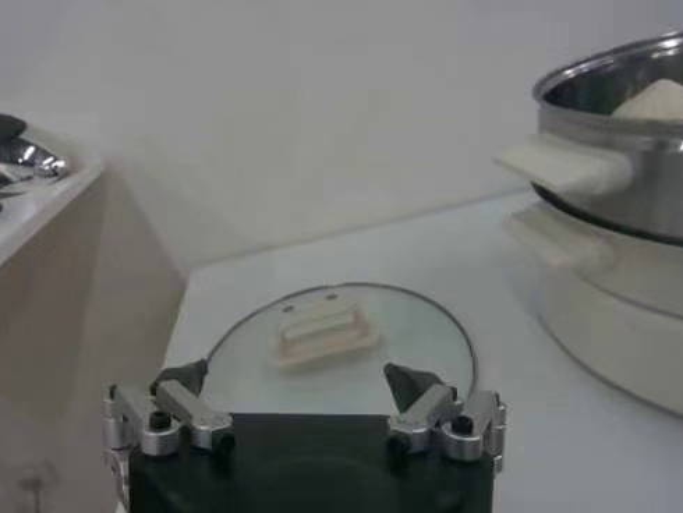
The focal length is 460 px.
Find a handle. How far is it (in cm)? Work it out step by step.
Location: (568, 166)
Edge pixels: (504, 151), (628, 183)
Size in the image = sqrt((628 - 504)**2 + (183 - 151)**2) = 128 px
True size ~ 8.3 cm
Distance = focal length * true size / size in the image = 460 * 8.3 / 128 = 29.8 cm
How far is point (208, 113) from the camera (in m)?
0.647
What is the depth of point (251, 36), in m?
0.602
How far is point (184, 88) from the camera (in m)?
0.632
